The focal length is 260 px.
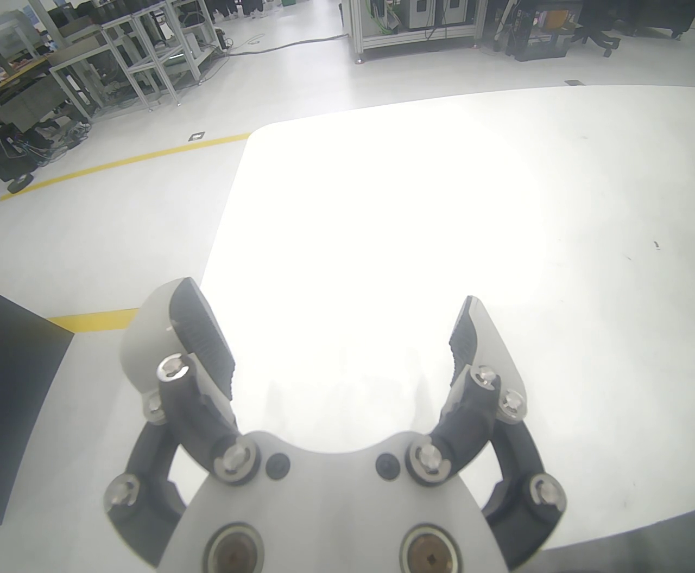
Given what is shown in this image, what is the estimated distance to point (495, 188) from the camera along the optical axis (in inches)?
12.69

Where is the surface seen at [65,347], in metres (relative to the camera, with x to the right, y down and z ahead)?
(-1.376, 0.308, 1.219)

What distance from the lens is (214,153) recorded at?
2.082 meters

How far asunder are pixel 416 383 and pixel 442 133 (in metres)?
0.398

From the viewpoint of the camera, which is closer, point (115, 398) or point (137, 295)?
point (115, 398)

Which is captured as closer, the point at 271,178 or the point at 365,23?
the point at 271,178

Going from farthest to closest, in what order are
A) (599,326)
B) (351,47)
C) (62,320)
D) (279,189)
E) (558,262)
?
(351,47)
(62,320)
(279,189)
(558,262)
(599,326)

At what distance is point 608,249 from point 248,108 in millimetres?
3020

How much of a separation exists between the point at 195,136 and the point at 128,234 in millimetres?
1235

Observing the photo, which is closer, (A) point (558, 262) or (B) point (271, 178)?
(A) point (558, 262)

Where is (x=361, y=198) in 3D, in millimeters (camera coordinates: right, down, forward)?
(32, -119, 348)

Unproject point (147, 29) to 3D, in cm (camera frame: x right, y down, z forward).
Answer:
(-244.5, -330.7, 296.5)

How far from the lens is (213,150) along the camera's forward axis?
211.9 cm

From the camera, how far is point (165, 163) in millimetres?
2147

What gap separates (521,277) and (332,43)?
4361 mm

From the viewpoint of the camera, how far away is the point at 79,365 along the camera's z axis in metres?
1.178

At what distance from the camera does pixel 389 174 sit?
0.368 metres

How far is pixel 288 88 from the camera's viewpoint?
2586mm

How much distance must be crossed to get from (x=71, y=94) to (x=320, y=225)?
507.0 centimetres

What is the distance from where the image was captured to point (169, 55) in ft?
8.761

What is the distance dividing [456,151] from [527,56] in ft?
10.207

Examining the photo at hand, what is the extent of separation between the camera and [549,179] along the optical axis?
0.318 metres

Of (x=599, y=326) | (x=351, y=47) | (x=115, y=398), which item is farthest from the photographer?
(x=351, y=47)
